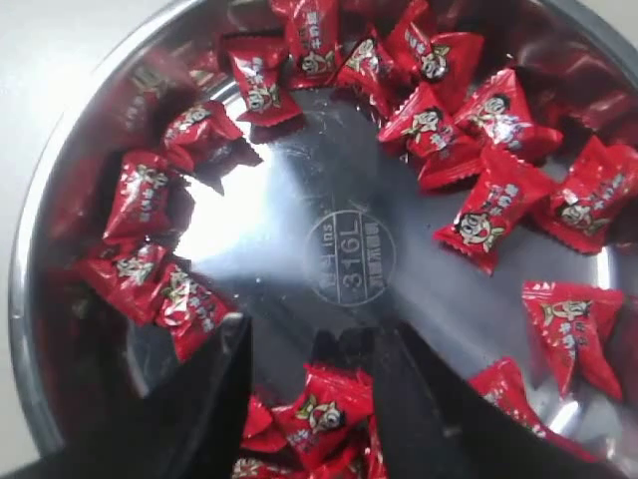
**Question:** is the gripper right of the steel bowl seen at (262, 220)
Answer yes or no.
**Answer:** Yes

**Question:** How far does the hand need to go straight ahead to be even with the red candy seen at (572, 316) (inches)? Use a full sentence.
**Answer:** Along where the gripper points, the separation between its tips and the red candy seen at (572, 316) is 1.4 in.

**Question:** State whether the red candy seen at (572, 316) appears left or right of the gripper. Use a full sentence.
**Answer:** Horizontally, the red candy seen at (572, 316) is offset from the gripper to the right.

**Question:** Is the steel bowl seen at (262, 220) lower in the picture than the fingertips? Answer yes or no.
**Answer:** No.

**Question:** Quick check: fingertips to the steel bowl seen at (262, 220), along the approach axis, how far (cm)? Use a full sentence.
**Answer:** The remaining forward travel before the fingers are even with the steel bowl seen at (262, 220) is 9.0 cm.

